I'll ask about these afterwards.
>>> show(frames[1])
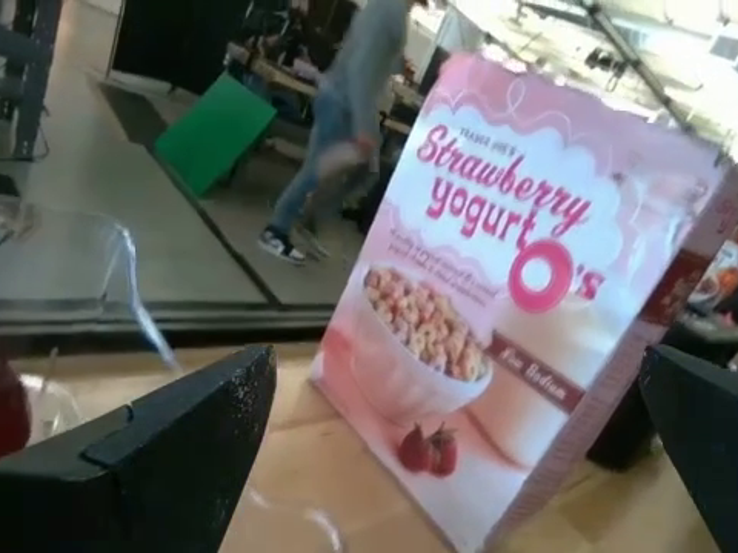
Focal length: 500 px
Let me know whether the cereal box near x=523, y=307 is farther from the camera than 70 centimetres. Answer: no
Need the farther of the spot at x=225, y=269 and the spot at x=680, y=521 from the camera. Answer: the spot at x=225, y=269
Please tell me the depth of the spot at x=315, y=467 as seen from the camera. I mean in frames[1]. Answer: approximately 34.3 centimetres
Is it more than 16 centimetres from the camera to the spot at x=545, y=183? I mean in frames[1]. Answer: yes
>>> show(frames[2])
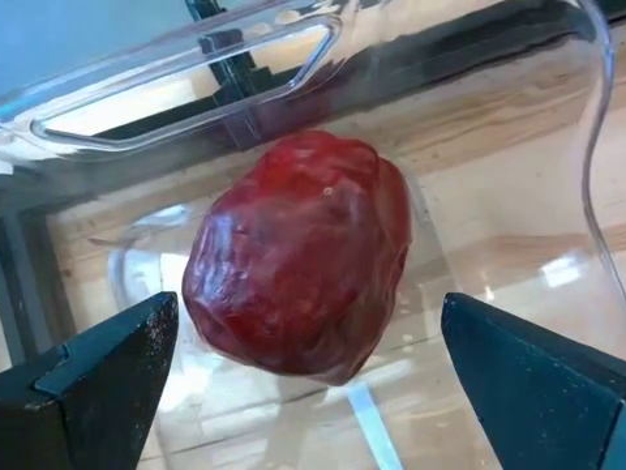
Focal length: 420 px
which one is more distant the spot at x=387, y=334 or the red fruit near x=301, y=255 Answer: the spot at x=387, y=334
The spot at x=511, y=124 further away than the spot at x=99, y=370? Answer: yes
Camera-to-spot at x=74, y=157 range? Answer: approximately 17.2 centimetres
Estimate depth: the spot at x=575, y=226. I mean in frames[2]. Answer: approximately 19.7 centimetres
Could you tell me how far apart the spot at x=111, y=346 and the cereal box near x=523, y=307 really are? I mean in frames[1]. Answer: approximately 28.3 centimetres
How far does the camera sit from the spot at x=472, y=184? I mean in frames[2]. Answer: approximately 19.7 centimetres
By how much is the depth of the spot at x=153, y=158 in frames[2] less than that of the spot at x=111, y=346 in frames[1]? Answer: 18.1 centimetres
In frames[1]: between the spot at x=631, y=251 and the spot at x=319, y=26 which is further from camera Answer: the spot at x=319, y=26
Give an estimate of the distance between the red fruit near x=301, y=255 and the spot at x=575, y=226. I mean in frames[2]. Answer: approximately 14.4 centimetres
